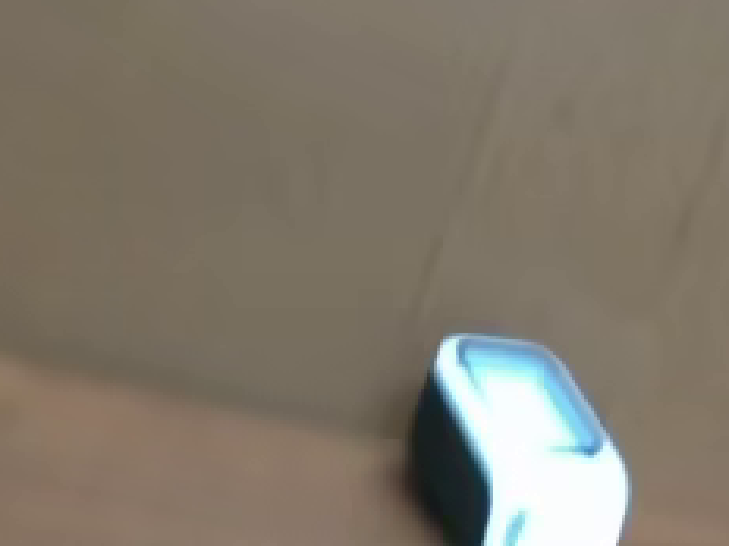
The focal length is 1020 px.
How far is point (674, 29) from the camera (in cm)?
58.9
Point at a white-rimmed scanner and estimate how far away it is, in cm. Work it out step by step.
Pixel: (516, 472)
Edges: (413, 459), (620, 459)
Span in the image = 620 − 413 = 207 px
True span ≈ 11.6 cm
Depth = focal length × true span ÷ span in the image = 1020 × 11.6 ÷ 207 = 57.2 cm
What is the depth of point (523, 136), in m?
0.610
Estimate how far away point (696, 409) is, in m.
0.680
